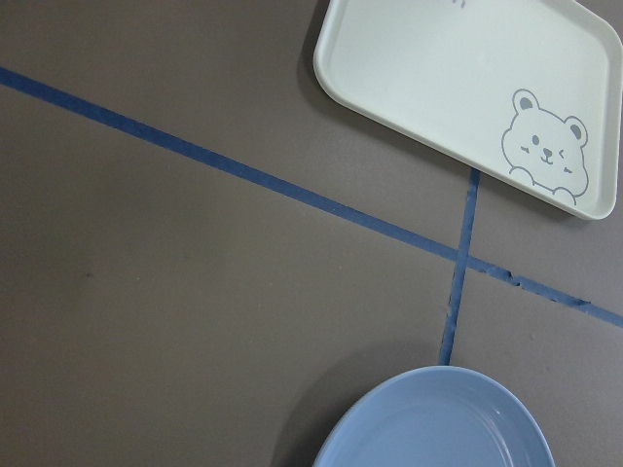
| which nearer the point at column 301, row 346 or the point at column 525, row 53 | point at column 301, row 346 |
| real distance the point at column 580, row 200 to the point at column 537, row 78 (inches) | 4.8 |
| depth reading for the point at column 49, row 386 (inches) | 9.6 |
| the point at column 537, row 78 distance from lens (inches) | 16.7 |
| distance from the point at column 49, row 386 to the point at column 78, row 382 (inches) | 0.6 |
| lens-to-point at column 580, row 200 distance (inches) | 16.4 |
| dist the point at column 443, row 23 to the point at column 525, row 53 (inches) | 3.7 |
